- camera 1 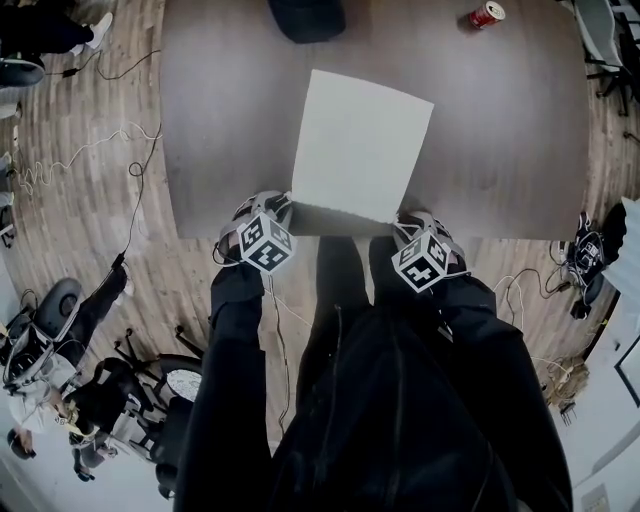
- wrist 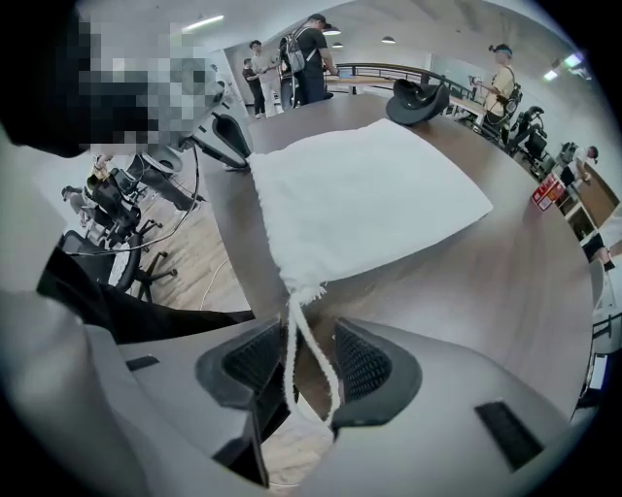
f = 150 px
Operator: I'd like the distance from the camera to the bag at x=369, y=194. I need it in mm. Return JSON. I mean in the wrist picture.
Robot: {"value_mm": 153}
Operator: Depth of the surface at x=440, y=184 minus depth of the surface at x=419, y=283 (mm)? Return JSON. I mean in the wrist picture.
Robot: {"value_mm": 35}
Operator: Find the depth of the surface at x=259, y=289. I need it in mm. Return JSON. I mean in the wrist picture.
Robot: {"value_mm": 130}
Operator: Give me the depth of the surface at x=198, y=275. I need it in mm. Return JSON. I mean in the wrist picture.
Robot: {"value_mm": 1118}
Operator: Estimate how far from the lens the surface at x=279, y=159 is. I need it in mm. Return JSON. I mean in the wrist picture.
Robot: {"value_mm": 208}
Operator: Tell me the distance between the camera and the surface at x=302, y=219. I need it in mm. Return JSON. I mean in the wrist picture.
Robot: {"value_mm": 152}
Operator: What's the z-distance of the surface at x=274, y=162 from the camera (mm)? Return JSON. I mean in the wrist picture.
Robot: {"value_mm": 207}
